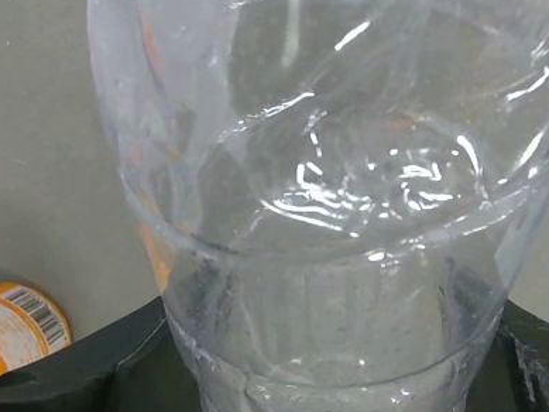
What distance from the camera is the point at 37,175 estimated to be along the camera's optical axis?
11.42 inches

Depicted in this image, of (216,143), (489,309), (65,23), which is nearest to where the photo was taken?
(489,309)

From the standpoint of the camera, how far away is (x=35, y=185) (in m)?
0.29

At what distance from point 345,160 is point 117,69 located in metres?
0.12

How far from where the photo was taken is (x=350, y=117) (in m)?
0.23

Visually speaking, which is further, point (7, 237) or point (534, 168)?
point (7, 237)

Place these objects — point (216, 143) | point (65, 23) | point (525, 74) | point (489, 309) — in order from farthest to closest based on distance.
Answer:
1. point (65, 23)
2. point (525, 74)
3. point (216, 143)
4. point (489, 309)

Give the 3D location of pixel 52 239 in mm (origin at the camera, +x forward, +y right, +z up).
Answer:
(294, -112, -17)

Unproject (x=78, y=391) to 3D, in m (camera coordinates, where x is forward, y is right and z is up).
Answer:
(0.072, -0.024, -0.023)

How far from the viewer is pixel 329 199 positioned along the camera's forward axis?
0.22 meters

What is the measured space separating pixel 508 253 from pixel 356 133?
0.10 meters

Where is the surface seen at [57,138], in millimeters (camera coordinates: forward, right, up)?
(287, -108, 33)

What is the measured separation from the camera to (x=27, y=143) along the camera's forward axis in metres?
0.29

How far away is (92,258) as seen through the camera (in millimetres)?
293

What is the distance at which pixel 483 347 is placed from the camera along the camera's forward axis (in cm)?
10.2

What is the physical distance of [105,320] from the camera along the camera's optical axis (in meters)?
0.30

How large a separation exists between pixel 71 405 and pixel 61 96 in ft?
0.79

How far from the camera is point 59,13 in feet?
0.91

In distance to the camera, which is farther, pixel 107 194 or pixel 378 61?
pixel 107 194

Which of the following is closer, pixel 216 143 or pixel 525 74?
pixel 216 143

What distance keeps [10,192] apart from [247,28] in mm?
150

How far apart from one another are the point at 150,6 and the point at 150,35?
13mm
